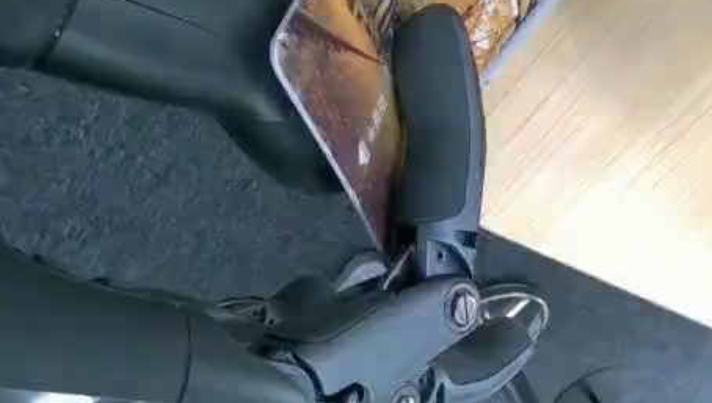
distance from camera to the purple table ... not in this picture
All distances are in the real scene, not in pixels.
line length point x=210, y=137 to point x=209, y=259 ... 11.1 inches
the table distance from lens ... 10.6 inches
